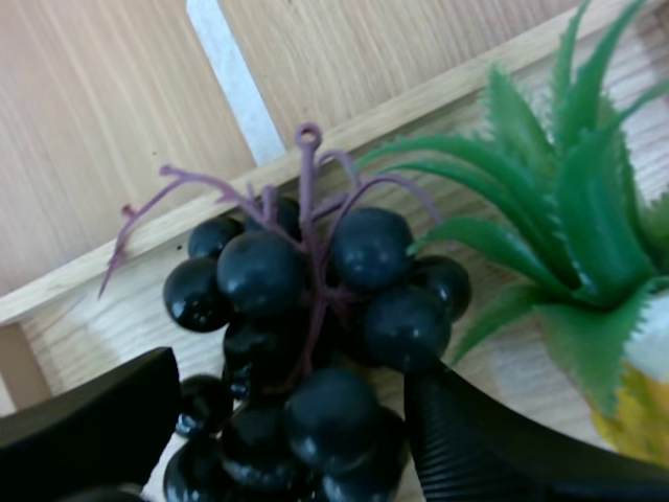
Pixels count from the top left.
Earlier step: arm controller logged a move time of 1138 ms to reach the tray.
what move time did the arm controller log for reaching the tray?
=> 1138 ms
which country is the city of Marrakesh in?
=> Morocco
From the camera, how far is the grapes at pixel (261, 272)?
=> 87 mm.
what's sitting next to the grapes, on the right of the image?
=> A spiky-leaved item that looks like a fake pineapple is next to the grapes.
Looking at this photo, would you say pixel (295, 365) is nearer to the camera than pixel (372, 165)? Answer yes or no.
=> Yes.
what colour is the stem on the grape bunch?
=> purple
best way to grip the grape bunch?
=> gently around the bunch, low force
